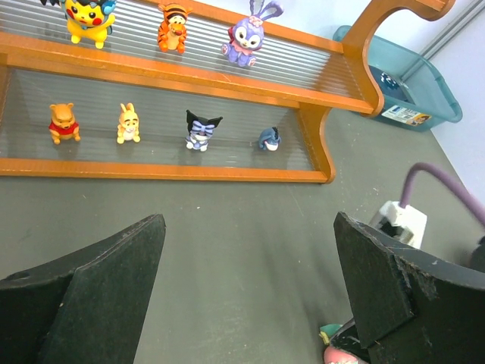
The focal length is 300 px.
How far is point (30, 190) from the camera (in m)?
0.341
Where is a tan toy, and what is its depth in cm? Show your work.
Pixel: (129, 128)
Edge pixels: (125, 106), (128, 140)
Apparent span = √((128 − 125)² + (140 − 106)²) = 34 px
Physical span ≈ 4.5 cm
Depth = focal length × physical span ÷ apparent span = 300 × 4.5 ÷ 34 = 39.7 cm
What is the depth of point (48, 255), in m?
0.318
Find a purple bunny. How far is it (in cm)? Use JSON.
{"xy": [246, 34], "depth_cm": 32.5}
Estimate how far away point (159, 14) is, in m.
0.352
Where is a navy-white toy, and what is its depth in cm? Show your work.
Pixel: (270, 139)
Edge pixels: (270, 128), (270, 150)
Apparent span = 150 − 128 = 22 px
Physical span ≈ 3.5 cm
Depth = focal length × physical span ÷ apparent span = 300 × 3.5 ÷ 22 = 47.7 cm
